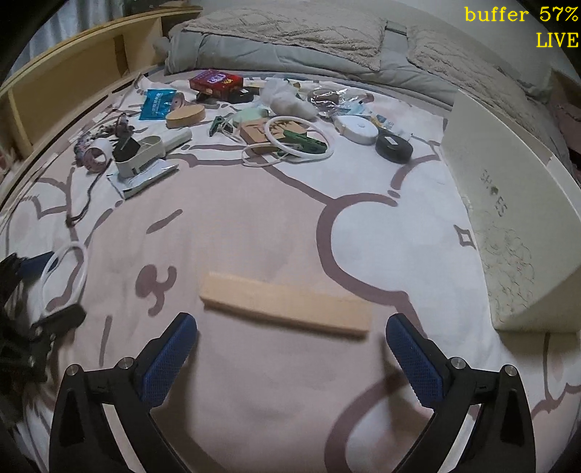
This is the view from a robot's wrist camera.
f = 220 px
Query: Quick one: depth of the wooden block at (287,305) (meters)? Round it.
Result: 0.12 m
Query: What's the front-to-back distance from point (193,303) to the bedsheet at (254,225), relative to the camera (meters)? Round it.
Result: 0.04 m
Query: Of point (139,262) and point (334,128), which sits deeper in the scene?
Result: point (334,128)
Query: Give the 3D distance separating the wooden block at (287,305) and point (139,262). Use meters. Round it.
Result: 0.11 m
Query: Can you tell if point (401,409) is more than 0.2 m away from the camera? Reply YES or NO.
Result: NO
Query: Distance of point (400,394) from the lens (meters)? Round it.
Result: 0.10 m
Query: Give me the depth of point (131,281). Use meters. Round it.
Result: 0.13 m
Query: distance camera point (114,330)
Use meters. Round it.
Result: 0.11 m
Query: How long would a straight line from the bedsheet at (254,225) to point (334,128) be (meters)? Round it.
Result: 0.20 m
